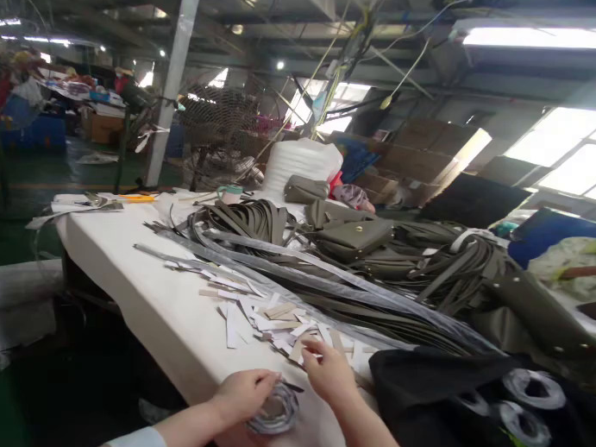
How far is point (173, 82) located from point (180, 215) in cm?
58.0

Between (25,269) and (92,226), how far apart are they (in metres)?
0.80

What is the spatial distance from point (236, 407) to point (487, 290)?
0.91 m

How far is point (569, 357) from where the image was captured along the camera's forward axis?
0.82 meters

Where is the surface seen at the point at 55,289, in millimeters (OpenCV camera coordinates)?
(-1117, 397, 991)

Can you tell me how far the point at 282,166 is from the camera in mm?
1490

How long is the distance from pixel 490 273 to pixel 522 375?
0.47 meters

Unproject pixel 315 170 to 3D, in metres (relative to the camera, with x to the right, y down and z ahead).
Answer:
(0.066, -0.350, 1.524)

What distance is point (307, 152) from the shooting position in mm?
1446

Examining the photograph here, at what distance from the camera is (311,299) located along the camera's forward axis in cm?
71.6

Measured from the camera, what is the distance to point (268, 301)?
0.63 metres

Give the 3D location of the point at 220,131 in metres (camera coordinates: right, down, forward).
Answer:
(-0.412, -0.626, 1.442)

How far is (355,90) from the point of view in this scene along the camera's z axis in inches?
305.84

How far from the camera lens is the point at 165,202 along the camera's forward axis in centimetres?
96.3

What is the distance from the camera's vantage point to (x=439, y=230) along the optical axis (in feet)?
4.14

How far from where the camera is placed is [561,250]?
179.2 centimetres

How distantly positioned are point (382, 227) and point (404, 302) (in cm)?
42.3

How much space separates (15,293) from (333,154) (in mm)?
1728
